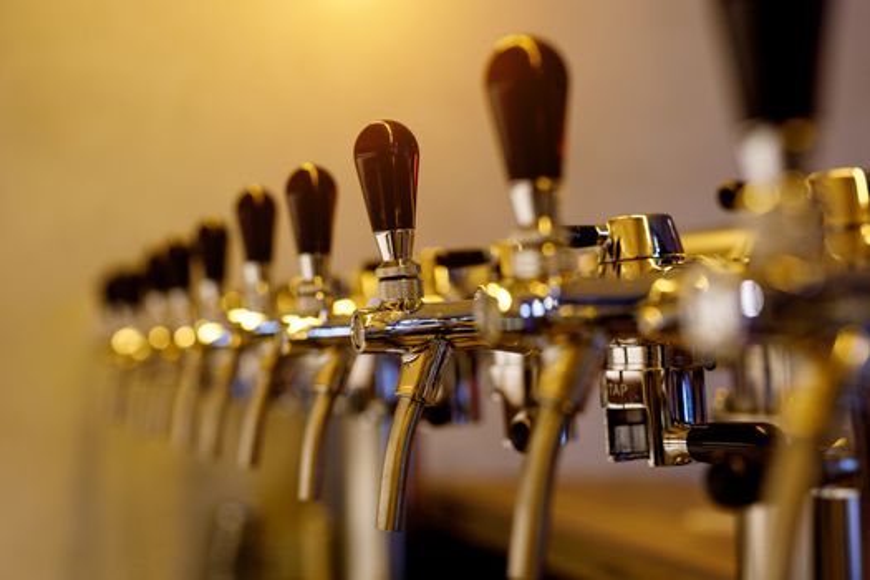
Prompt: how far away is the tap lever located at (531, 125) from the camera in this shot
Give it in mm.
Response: 944 mm.

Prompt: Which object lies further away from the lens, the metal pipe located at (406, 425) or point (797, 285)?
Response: The metal pipe located at (406, 425).

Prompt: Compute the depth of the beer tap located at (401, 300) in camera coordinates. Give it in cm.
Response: 109.8 cm.

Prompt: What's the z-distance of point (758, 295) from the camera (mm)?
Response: 849 mm.

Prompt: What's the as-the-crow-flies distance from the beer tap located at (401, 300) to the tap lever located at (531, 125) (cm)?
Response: 18.5 cm.

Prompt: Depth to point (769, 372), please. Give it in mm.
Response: 1403 mm.

